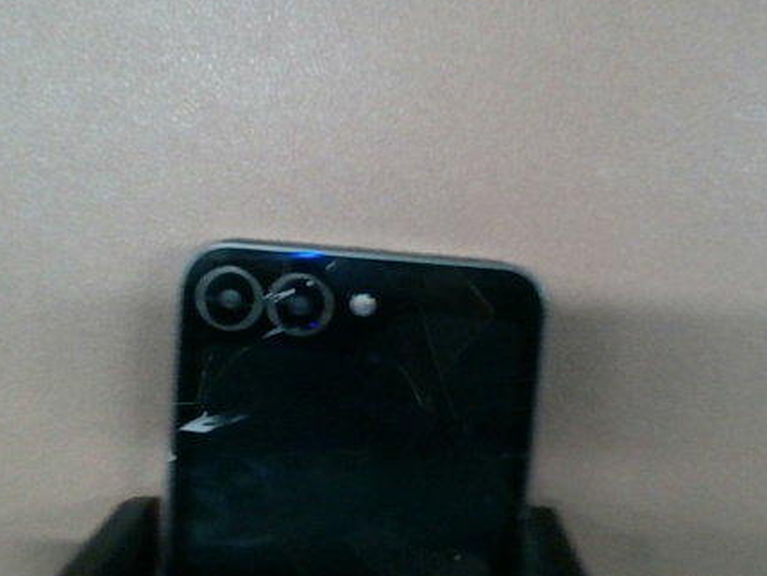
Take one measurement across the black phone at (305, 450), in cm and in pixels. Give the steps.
Real span ≈ 6.9 cm
Edges: (173, 441), (526, 467)
Span in pixels = √((526 - 173)² + (467 - 441)²) = 354 px
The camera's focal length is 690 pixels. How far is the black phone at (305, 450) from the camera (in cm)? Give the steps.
Distance from the camera = focal length · real span / span in pixels = 690 · 6.9 / 354 = 13.4 cm
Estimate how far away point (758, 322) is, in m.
0.152
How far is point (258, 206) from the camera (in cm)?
14.4
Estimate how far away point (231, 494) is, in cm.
13.3
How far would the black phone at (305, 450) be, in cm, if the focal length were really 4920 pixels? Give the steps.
Distance from the camera = focal length · real span / span in pixels = 4920 · 6.9 / 354 = 95.9 cm
